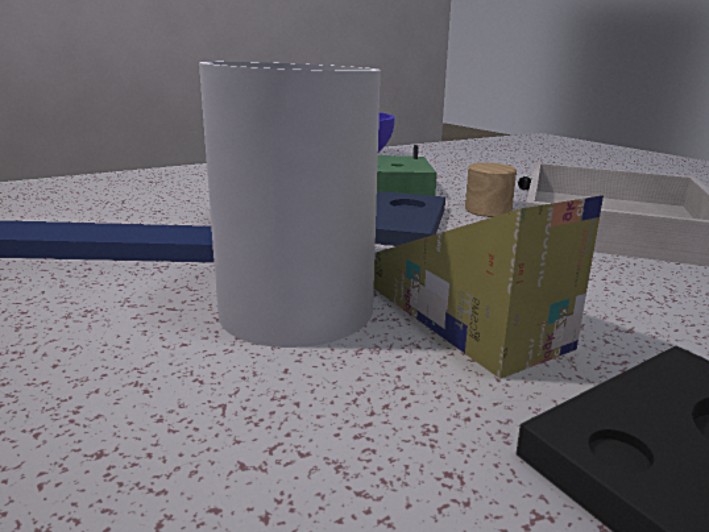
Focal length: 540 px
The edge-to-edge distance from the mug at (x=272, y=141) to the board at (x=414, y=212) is 0.042 m.
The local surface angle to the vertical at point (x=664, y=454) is 90°.
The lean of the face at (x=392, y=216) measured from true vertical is 90°.
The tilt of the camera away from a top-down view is 68°.
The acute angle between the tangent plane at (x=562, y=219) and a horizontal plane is 90°.
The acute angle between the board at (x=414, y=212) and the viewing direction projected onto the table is 14°.
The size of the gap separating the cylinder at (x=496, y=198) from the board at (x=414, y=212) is 0.017 m.
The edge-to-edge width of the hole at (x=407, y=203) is 0.027 m.
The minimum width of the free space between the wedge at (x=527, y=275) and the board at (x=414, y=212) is 0.008 m.
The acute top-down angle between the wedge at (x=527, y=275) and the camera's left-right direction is 61°.
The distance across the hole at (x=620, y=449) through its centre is 0.018 m.
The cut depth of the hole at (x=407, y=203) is 0.005 m.
